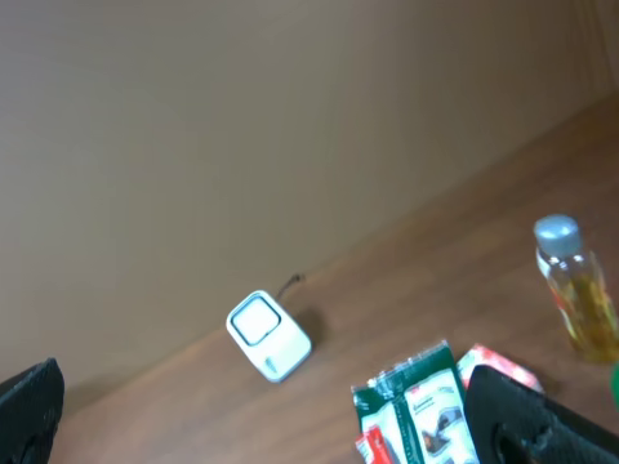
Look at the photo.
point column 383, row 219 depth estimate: 31.9 in.
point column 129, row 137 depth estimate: 26.4 in.
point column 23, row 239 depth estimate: 28.6 in.
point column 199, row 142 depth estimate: 27.3 in.
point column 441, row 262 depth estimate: 26.6 in.
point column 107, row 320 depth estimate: 32.8 in.
